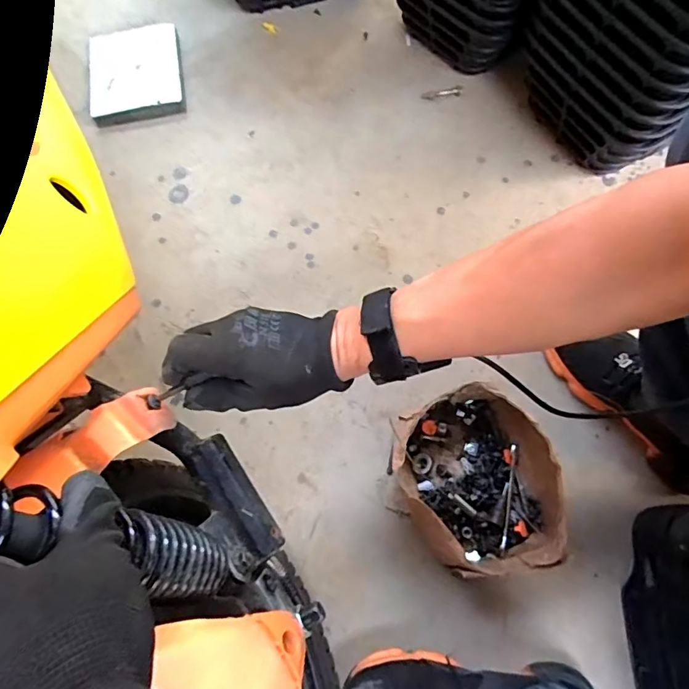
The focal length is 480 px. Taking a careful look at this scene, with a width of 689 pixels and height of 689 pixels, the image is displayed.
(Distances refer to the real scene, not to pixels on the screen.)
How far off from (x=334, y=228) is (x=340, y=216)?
0.023 metres

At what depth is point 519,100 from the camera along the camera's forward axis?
0.807 m

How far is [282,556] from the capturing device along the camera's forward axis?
0.561 m

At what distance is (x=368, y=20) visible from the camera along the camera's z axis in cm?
87.8

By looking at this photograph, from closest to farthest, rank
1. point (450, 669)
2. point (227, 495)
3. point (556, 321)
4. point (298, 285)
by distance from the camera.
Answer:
1. point (556, 321)
2. point (227, 495)
3. point (450, 669)
4. point (298, 285)

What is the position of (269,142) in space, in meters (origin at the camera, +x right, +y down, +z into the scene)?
(-0.126, -0.337, 0.799)

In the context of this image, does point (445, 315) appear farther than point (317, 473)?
No

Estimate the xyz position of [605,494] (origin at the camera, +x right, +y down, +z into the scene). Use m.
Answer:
(0.334, 0.192, 0.611)

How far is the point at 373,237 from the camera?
29.05 inches

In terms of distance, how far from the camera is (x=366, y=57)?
2.791 feet

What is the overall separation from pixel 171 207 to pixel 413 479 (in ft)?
1.844

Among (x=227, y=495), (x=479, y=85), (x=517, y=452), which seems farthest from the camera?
(x=479, y=85)

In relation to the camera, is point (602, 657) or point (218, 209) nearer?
point (602, 657)

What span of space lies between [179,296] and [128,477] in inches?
14.22

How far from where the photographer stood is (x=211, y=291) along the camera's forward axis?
0.716 meters

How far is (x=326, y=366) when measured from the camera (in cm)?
35.0

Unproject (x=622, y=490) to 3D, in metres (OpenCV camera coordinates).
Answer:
(0.354, 0.185, 0.608)

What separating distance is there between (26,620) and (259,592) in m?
0.222

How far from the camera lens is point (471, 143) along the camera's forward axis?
2.568 ft

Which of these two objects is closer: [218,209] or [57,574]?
[57,574]

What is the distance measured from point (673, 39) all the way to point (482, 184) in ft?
0.943

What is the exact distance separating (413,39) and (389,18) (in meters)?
0.066

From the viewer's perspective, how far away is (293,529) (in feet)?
1.991
